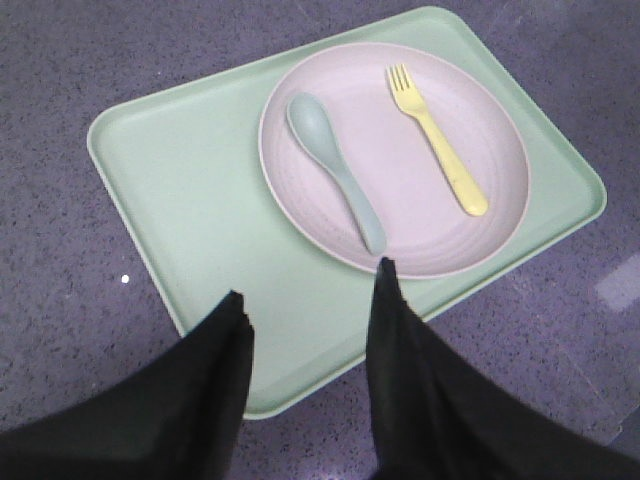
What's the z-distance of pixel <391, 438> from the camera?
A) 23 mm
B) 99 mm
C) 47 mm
B)
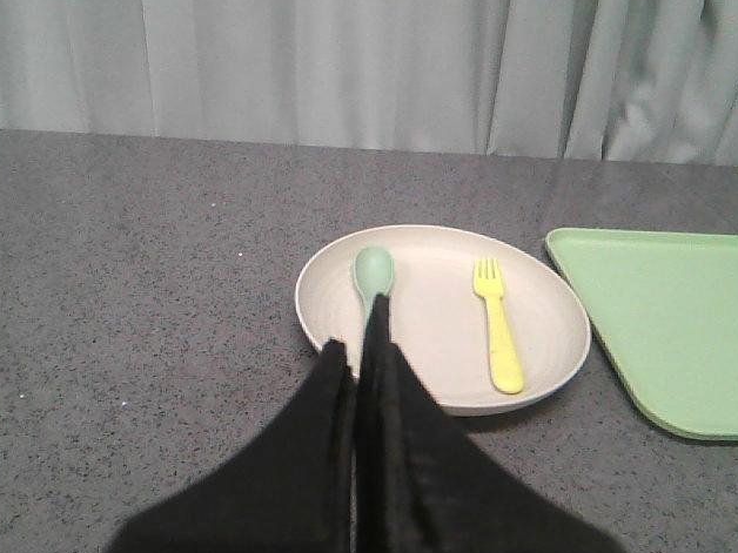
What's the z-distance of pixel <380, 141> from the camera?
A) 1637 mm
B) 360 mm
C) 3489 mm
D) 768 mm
D)
